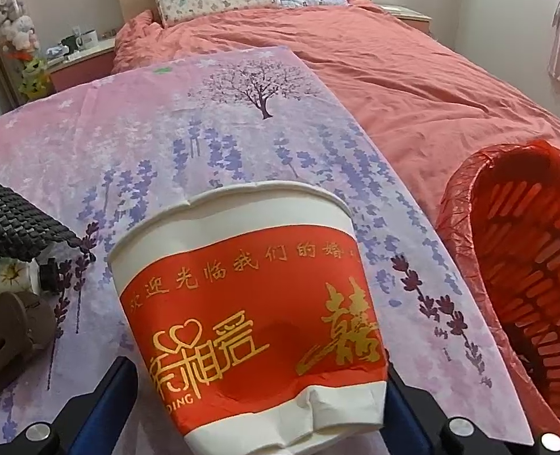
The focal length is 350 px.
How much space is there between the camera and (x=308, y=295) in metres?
0.090

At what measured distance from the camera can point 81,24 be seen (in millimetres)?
1587

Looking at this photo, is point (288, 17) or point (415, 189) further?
point (288, 17)

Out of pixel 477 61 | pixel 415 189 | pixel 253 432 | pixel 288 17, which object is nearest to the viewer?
pixel 253 432

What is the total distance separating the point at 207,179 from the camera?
0.193 m

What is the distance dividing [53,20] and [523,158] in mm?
2301

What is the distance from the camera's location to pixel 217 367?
0.277 feet

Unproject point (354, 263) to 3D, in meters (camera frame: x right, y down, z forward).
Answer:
(0.022, 0.010, 0.101)

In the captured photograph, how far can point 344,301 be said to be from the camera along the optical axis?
0.299ft

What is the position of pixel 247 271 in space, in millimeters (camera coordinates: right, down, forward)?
(-9, 12, 93)

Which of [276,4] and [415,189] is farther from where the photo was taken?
[276,4]

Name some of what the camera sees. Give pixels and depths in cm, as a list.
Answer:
- lavender-print sheet [193, 154]: 21.1 cm
- paper cup [251, 330]: 8.7 cm

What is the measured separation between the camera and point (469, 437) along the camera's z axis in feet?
0.206

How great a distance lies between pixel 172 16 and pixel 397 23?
1.143 meters

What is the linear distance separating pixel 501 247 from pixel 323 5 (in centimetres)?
187.4

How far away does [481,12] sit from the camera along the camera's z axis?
80.90 inches

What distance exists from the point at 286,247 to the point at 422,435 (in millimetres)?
61

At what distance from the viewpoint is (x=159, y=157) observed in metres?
0.211
